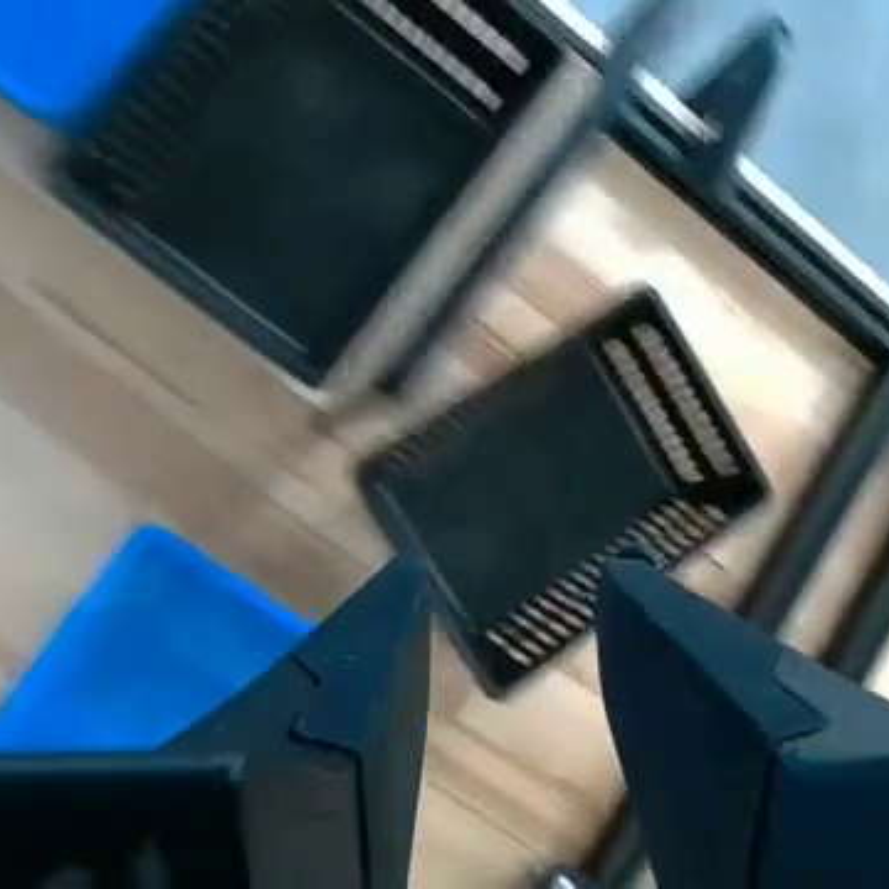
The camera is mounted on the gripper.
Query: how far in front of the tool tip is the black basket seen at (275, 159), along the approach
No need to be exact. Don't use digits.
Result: twenty-five centimetres
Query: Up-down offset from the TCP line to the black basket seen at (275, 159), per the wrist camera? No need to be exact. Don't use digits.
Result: up five centimetres
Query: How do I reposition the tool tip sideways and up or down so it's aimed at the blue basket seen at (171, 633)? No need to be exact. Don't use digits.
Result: left thirteen centimetres, down fourteen centimetres
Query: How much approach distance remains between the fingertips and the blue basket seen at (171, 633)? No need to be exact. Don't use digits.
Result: twenty centimetres
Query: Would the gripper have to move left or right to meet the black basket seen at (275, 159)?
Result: left
